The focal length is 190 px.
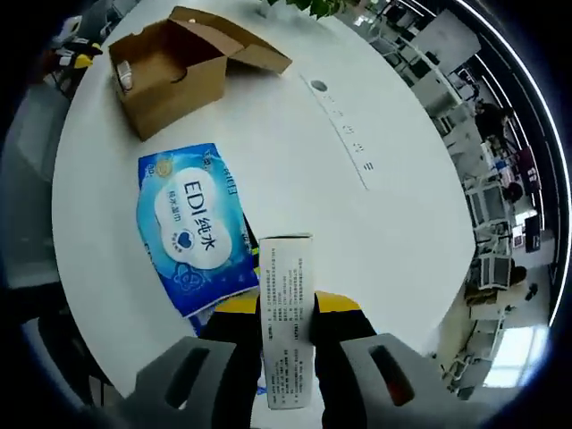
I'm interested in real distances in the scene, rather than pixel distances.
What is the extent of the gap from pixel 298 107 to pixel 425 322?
57.0 cm

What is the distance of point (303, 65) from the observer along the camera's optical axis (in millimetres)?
356

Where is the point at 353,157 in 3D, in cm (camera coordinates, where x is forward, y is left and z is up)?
(32.2, -12.2, 9.9)

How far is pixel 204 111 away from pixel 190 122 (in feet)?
0.101

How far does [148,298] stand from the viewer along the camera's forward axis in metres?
0.173

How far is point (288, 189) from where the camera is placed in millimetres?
266

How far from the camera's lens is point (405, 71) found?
95.79 inches

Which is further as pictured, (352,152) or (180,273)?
(352,152)

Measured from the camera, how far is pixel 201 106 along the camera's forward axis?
0.249 metres

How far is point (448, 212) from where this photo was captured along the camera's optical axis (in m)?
0.423

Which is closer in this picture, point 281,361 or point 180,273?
point 281,361

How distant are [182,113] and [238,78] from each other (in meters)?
0.138

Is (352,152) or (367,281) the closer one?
(367,281)

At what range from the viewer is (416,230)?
0.345 metres

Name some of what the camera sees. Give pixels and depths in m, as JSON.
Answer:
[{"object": "pack", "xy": [194, 226], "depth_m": 0.174}, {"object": "white carton", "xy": [286, 335], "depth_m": 0.083}, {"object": "box", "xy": [174, 67], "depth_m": 0.249}]

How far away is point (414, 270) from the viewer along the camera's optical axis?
319 millimetres

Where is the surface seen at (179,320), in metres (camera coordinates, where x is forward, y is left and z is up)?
(0.180, 0.136, -0.138)

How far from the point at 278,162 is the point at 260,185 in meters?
0.047
